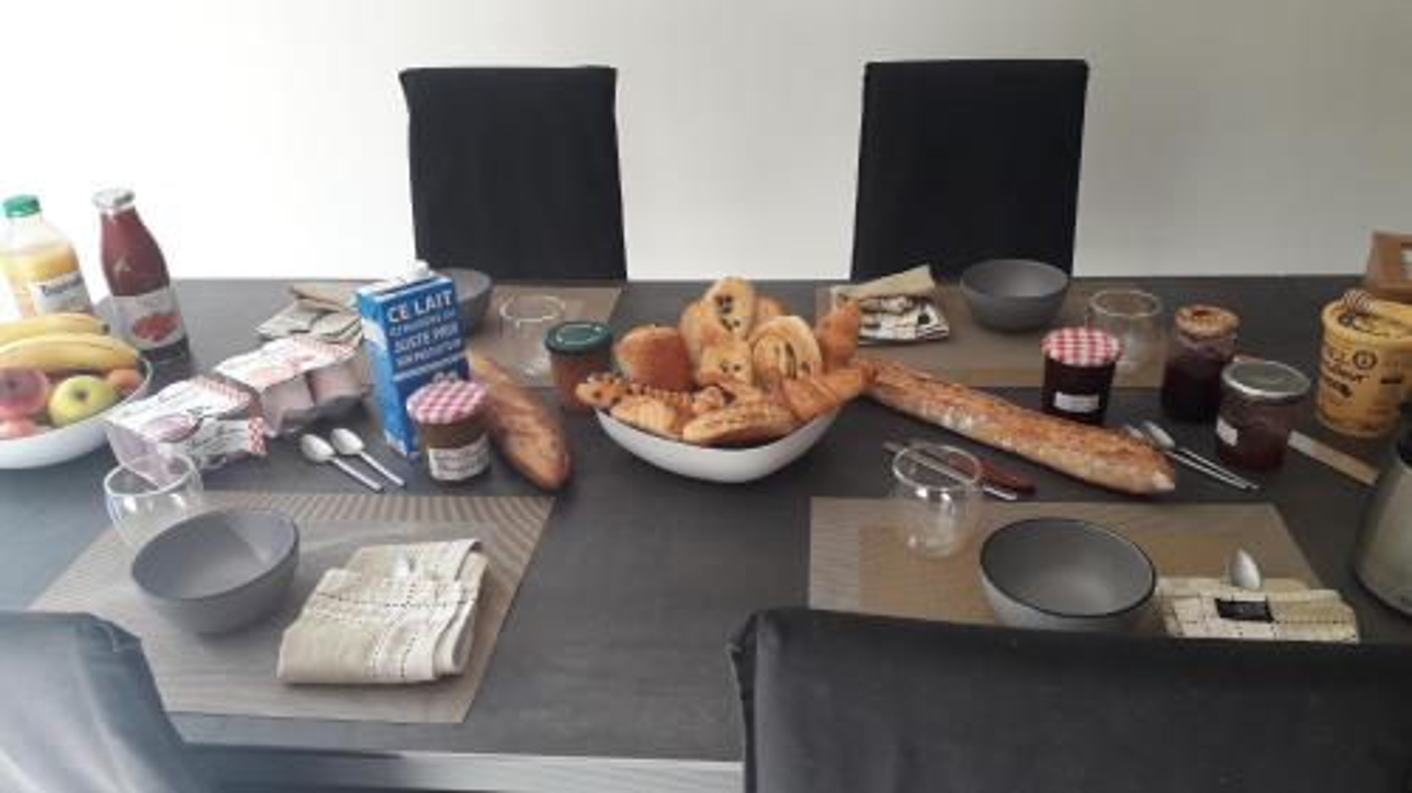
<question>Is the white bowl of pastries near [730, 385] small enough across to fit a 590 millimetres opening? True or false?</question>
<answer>True.</answer>
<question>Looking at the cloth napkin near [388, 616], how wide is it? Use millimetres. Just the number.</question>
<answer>135</answer>
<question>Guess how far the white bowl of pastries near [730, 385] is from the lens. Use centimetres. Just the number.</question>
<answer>166.9</answer>
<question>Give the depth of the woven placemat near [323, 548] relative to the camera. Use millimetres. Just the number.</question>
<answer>1550</answer>
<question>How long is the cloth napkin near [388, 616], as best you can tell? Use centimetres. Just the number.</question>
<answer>21.6</answer>
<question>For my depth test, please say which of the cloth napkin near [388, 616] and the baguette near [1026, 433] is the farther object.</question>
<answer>baguette</answer>
